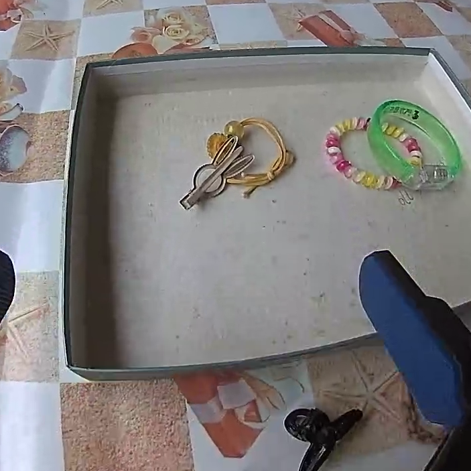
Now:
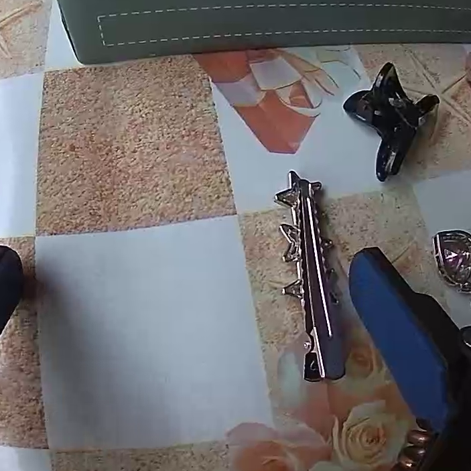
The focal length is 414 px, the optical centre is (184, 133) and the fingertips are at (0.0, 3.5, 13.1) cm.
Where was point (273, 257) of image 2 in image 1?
out of view
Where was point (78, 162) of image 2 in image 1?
[92, 458]
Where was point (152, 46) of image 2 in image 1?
[142, 374]
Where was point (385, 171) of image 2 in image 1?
out of view
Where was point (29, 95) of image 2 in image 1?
[50, 402]
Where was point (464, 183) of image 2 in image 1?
[374, 464]
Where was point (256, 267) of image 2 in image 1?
out of view
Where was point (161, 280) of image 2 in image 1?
out of view
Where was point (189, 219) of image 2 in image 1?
out of view
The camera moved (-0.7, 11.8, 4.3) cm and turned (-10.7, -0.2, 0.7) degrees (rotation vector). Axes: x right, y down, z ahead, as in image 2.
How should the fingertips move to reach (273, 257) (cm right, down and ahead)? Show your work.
Match in image 1: out of view, so can't triangulate
Estimated depth ~ 11.8 cm
Right of the camera ~ 2.6 cm
Down from the camera ~ 3.7 cm
Offset = (right, down, depth) - fingertips = (2.6, 3.7, 11.8) - (0.0, 3.5, 13.1) = (2.6, 0.2, -1.3) cm
Between the fingers? maybe
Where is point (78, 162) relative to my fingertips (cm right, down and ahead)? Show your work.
Match in image 1: (92, 458)
Lens distortion: too large to triangulate
Estimated depth ~ 13.5 cm
Right of the camera = (x - centre x) * depth / focal length = (78 - 184) * 13.5 / 414 = -3.5 cm
Down from the camera = (y - centre y) * depth / focal length = (162 - 133) * 13.5 / 414 = 0.9 cm
Offset = (right, down, depth) - fingertips = (-3.5, 0.9, 13.5) - (0.0, 3.5, 13.1) = (-3.5, -2.6, 0.4) cm
Between the fingers? no
